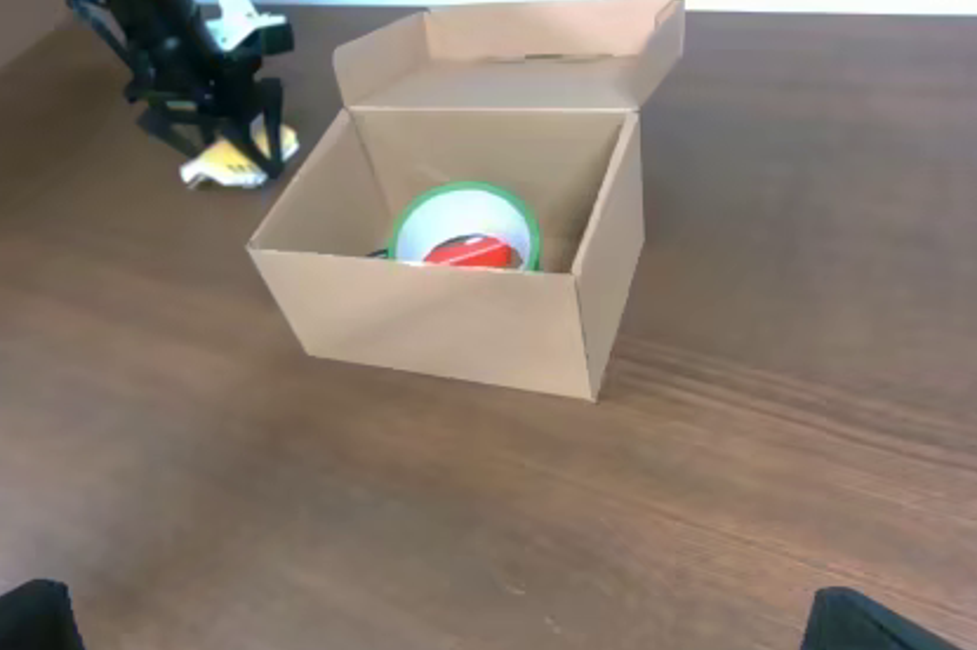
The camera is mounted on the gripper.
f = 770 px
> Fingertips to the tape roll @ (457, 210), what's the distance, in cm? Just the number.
39.1
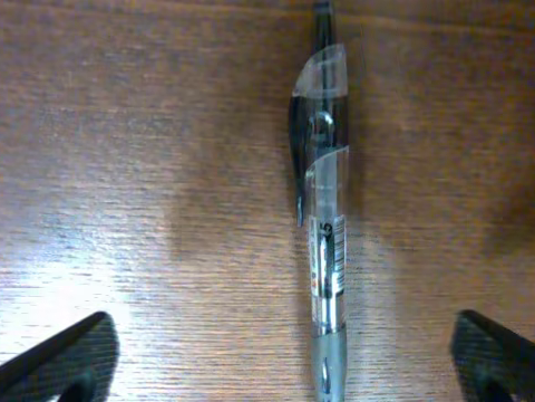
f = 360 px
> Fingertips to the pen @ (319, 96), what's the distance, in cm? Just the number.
6.1
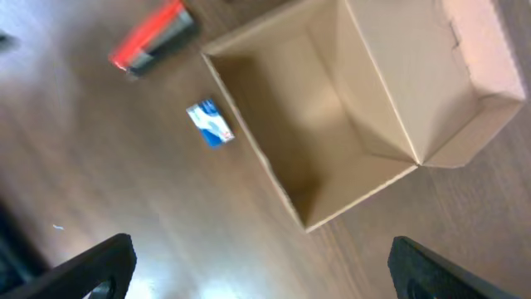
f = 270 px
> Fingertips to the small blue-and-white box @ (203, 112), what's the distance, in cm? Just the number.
24.9
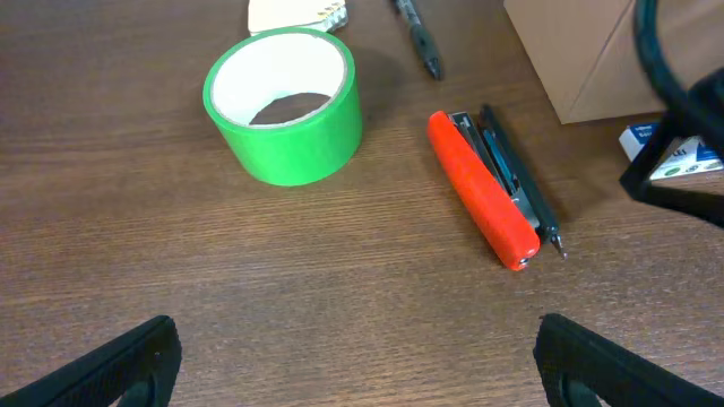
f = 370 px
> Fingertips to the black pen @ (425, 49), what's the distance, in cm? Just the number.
24.0
